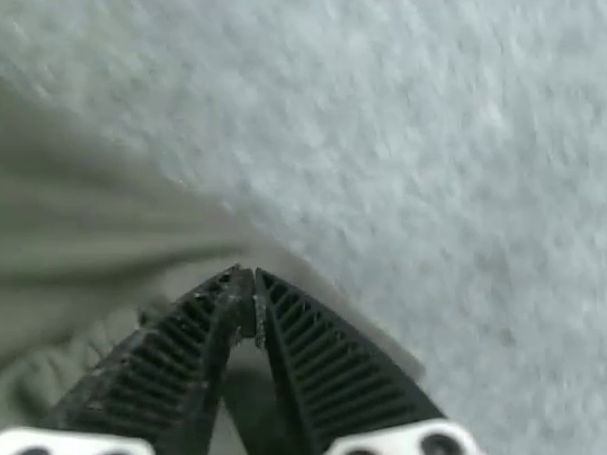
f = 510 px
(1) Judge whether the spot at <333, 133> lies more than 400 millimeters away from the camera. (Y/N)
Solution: N
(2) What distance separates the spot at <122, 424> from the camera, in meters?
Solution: 0.08 meters, roughly.
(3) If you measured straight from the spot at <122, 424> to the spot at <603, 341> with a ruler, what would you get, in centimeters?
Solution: They're about 22 centimeters apart.
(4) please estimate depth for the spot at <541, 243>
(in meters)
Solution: The camera is 0.21 meters from the spot at <541, 243>.
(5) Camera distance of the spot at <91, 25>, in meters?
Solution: About 0.17 meters from the camera.
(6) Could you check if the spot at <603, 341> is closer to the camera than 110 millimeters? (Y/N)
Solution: N
